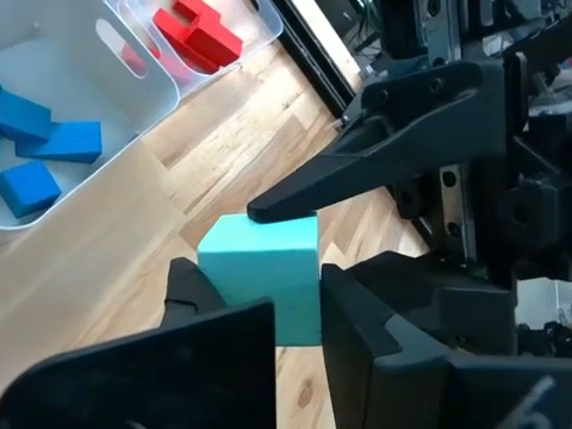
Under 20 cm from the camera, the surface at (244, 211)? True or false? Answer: false
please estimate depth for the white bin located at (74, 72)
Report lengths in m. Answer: 0.362 m
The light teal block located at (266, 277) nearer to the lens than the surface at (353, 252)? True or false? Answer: true
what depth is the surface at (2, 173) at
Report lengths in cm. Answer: 27.6 cm
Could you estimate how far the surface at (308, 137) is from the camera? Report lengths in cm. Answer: 60.1 cm
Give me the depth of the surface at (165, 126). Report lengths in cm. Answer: 42.5 cm
